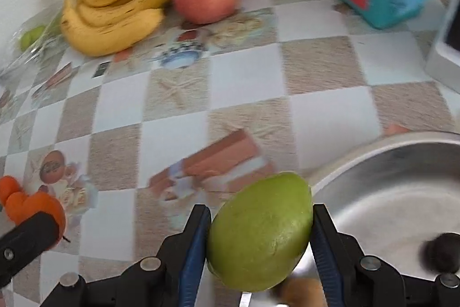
Q1. Measure how far the steel bowl near (404, 190) and the green fruit near (259, 235) are from each other. Give it in inches. Round it. Digits only.
A1. 5

Q2. How far off is the green fruit near (259, 235) from whoever took this picture (inches)? Round it. Digits only.
A2. 4

Q3. Say the depth of the steel bowl. Give it in inches. Round it. Digits only.
A3. 6

